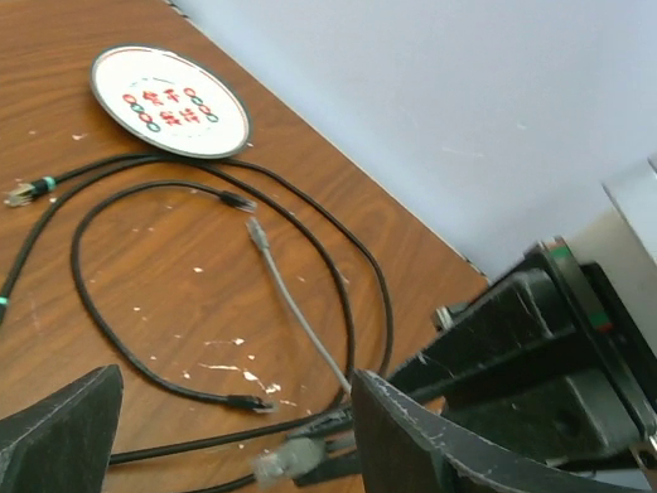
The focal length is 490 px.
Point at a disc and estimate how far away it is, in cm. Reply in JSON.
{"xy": [173, 104], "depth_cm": 61.0}
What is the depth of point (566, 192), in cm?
66.6
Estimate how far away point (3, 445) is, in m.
0.085
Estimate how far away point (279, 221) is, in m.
0.581
